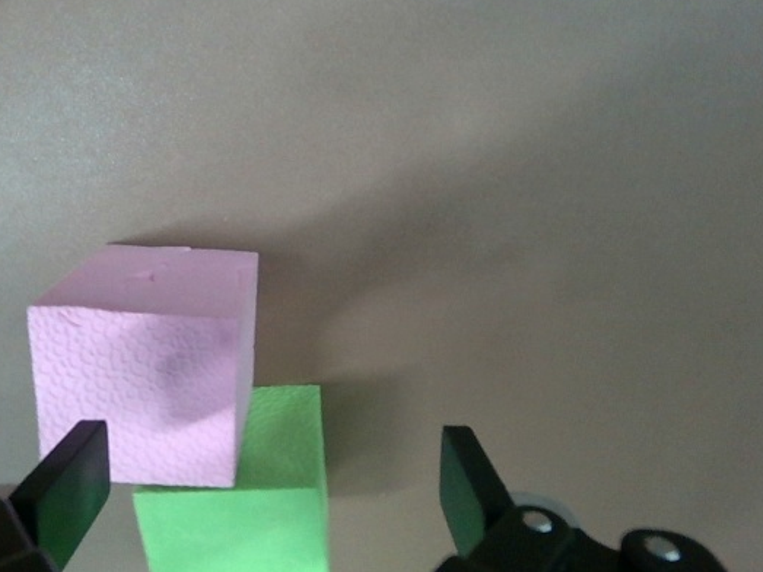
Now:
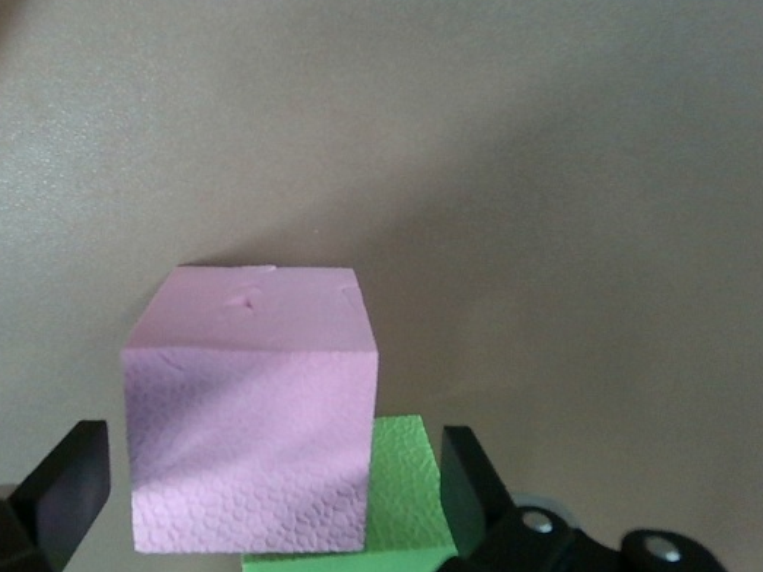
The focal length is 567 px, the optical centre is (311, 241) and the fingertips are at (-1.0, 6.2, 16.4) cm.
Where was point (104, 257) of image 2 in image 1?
[43, 233]
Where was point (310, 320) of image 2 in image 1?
[196, 291]
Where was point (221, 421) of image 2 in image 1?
[110, 371]
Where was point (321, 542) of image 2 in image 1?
[197, 477]
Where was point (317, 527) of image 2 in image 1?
[193, 464]
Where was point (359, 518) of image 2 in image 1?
[228, 459]
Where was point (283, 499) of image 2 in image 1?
[164, 439]
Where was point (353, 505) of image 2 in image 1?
[223, 447]
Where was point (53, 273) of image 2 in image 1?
out of view
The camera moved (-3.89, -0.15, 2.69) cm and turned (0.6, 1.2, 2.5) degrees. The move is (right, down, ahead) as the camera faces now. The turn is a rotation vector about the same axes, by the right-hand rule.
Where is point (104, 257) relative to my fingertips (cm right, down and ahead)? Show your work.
Match in image 1: (43, 233)
Lens distortion: small
With the camera's turn undone = (43, 233) rotated by (-0.6, -1.2, -2.5) degrees = (28, 251)
Disparity in x = 28 - 104 = -76 px
Pixels from centre = 28 - 311 = -283 px
Depth = (focal length * move right - pixels from centre * move ahead) / disparity = (567 * (-3.89) - (-283) * 2.69) / (-76) = (-2205.63 - (-761.27)) / (-76) = -1444.36 / (-76) = 19.0 cm
Right of the camera = (x - centre x) * depth / focal length = (104 - 311) * 19.0 / 567 = -6.9 cm
Down from the camera = (y - centre y) * depth / focal length = (257 - 241) * 19.0 / 567 = 0.5 cm
From the fingertips = (right, down, depth) - fingertips = (-6.9, 0.5, 19.0) - (-1.0, 6.2, 16.4) = (-5.9, -5.7, 2.6) cm
Between the fingers? no
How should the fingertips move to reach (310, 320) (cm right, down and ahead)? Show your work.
Match in image 1: (196, 291)
Lens distortion: small
With the camera's turn undone = (196, 291) rotated by (-0.6, -1.2, -2.5) degrees = (186, 302)
Disparity in x = 186 - 310 = -124 px
Pixels from centre = 186 - 311 = -125 px
Depth = (focal length * move right - pixels from centre * move ahead) / disparity = (567 * (-3.89) - (-125) * 2.69) / (-124) = (-2205.63 - (-336.25)) / (-124) = -1869.38 / (-124) = 15.1 cm
Right of the camera = (x - centre x) * depth / focal length = (310 - 311) * 15.1 / 567 = 0.0 cm
Down from the camera = (y - centre y) * depth / focal length = (320 - 241) * 15.1 / 567 = 2.1 cm
From the fingertips = (right, down, depth) - fingertips = (0.0, 2.1, 15.1) - (-1.0, 6.2, 16.4) = (1.0, -4.1, -1.3) cm
Between the fingers? no
